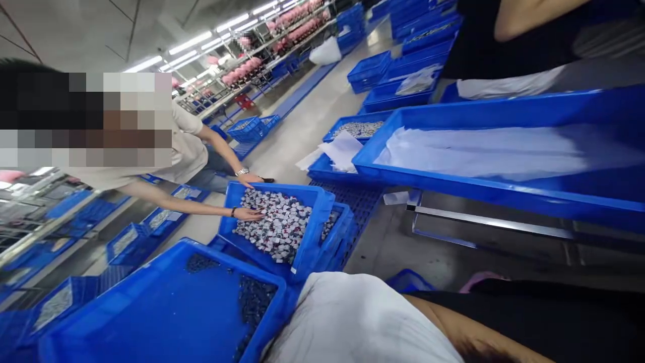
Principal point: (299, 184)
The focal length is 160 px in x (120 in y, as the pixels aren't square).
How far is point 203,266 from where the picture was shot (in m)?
0.71

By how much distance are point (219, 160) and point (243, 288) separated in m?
0.97

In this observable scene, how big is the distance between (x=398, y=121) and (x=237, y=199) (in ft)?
3.19

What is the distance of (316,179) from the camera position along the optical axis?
134.9cm

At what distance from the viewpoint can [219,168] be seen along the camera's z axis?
1.12 metres

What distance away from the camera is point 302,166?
176.0cm

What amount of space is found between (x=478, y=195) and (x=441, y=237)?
0.51 metres

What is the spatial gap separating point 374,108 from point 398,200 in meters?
1.38

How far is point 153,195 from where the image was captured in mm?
633

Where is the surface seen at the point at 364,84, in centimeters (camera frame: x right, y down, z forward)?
(86.2, -176.5, 212.3)

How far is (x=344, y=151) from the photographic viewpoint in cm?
121.1

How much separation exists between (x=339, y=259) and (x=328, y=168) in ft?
2.62

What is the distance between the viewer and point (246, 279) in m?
0.57

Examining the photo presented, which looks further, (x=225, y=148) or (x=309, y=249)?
(x=225, y=148)

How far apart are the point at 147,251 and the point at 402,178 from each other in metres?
3.19

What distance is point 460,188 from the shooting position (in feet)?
1.49

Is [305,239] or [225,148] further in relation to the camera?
[225,148]

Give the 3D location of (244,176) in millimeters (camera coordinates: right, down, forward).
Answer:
(-276, -47, 791)

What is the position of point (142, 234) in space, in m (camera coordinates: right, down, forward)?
(-2.179, 0.926, 2.200)

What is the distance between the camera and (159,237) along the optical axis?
225.3 centimetres
